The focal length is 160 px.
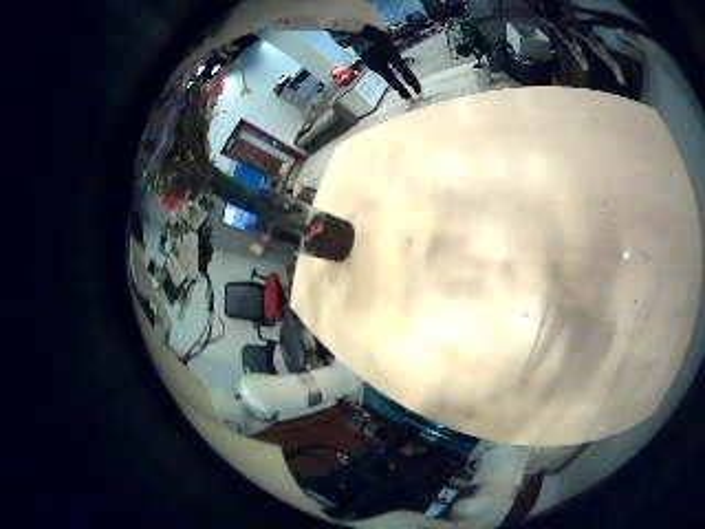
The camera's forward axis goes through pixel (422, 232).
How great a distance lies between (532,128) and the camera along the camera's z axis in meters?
0.256

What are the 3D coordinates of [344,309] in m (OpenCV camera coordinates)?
(-0.196, 0.193, 0.368)

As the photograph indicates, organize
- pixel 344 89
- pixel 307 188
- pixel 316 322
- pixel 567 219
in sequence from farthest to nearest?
pixel 344 89
pixel 307 188
pixel 316 322
pixel 567 219

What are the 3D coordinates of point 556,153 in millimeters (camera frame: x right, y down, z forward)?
(237, -142, 224)

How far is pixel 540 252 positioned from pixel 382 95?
3.275 m

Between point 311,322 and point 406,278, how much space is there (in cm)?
41.0

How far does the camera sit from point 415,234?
12.72 inches

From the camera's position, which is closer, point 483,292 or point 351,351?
point 483,292

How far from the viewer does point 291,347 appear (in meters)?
0.882

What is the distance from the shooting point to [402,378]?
0.250m

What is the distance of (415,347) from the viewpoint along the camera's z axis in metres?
0.259

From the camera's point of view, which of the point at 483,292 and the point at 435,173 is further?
the point at 435,173

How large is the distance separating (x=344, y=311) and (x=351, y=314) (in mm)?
27

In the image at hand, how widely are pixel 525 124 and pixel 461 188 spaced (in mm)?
199

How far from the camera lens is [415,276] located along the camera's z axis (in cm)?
29.9

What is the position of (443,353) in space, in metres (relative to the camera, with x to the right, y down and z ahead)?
(0.035, 0.199, 0.233)

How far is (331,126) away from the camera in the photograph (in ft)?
8.169

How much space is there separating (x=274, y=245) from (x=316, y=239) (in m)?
0.094

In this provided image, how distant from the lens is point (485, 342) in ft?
0.687

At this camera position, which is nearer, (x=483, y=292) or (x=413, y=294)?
(x=483, y=292)

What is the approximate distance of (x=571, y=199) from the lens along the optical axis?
0.199 m

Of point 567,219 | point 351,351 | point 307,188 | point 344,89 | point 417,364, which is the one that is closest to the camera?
point 567,219

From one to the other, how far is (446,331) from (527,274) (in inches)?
6.12
